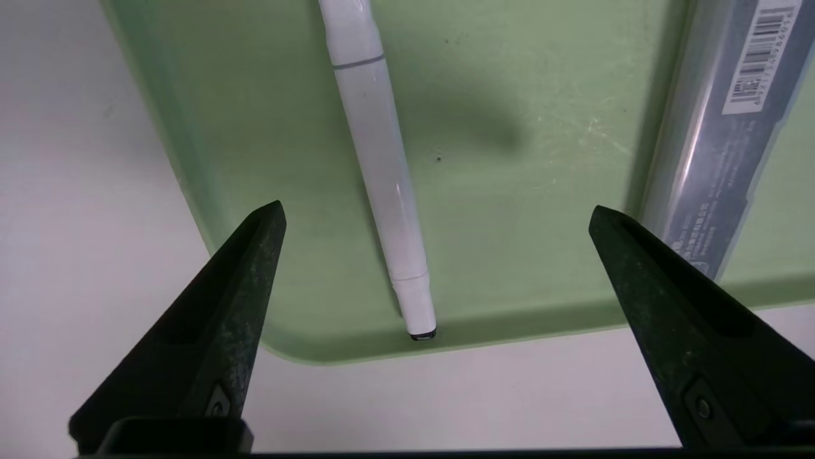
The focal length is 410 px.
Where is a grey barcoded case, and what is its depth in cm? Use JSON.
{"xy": [713, 159], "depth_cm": 14.1}
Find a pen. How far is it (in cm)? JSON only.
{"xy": [376, 146], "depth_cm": 13.3}
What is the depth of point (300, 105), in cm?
13.9
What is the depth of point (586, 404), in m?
0.237
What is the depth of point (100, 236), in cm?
16.3
